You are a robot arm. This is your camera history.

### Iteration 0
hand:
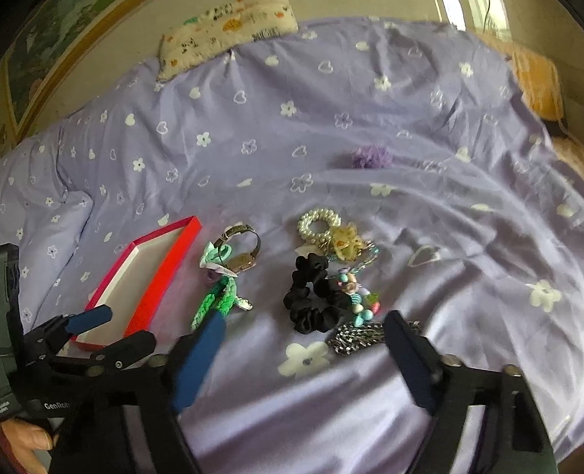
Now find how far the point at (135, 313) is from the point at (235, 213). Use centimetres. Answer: My estimate is 24.3 centimetres.
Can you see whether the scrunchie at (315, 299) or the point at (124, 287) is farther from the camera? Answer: It would be the point at (124, 287).
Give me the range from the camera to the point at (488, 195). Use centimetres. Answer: Approximately 25.8 centimetres.
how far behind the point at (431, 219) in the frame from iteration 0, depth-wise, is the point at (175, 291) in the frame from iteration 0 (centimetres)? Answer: I'd say 5.3 centimetres.
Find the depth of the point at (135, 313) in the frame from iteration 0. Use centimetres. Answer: Estimated at 24.4 centimetres.

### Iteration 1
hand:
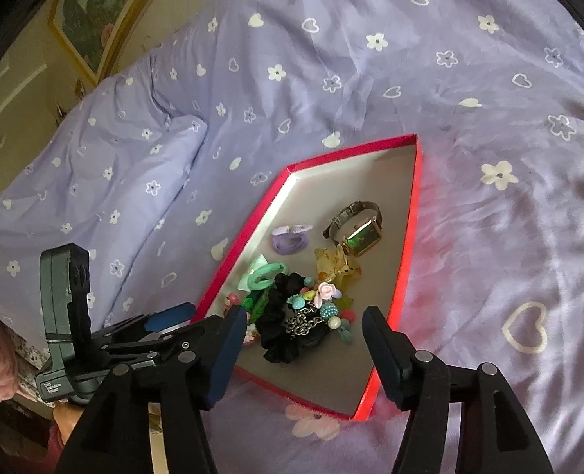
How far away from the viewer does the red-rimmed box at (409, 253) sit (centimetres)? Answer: The camera is 16.2 centimetres from the red-rimmed box at (409, 253).
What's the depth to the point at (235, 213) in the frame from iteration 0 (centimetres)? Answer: Maybe 42.3 centimetres.

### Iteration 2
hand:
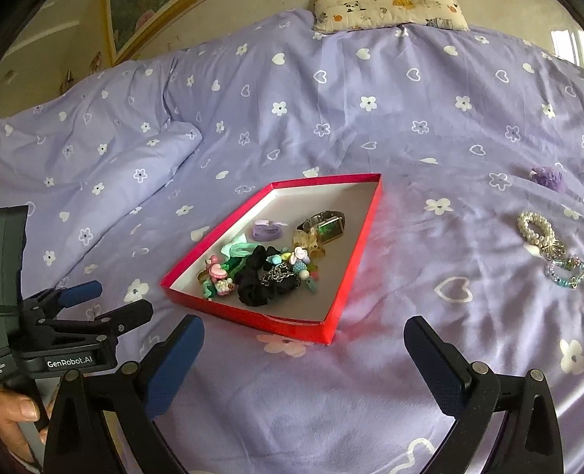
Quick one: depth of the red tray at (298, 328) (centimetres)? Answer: Somewhere near 16.3 centimetres.
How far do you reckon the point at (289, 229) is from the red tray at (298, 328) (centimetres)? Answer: Roughly 18.9 centimetres in a straight line.
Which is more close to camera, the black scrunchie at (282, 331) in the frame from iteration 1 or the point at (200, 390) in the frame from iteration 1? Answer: Closer: the point at (200, 390) in the frame from iteration 1
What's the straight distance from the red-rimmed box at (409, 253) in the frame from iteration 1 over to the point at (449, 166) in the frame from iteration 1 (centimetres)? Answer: Around 12.9 centimetres.
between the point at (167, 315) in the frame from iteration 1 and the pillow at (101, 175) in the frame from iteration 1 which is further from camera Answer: Looks like the pillow at (101, 175) in the frame from iteration 1.
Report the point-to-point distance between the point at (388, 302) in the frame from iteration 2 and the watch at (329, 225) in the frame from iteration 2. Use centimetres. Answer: Best guess: 12.2 centimetres.
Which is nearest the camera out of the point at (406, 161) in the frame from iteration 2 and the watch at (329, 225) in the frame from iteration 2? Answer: the watch at (329, 225) in the frame from iteration 2
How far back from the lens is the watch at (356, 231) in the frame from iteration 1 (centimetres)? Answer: Estimated at 20.0 centimetres.
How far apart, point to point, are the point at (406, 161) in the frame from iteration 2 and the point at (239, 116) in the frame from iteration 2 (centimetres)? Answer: It comes to 51.0 centimetres.
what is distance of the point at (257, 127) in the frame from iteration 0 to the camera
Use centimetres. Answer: It's roughly 58.0 centimetres from the lens.
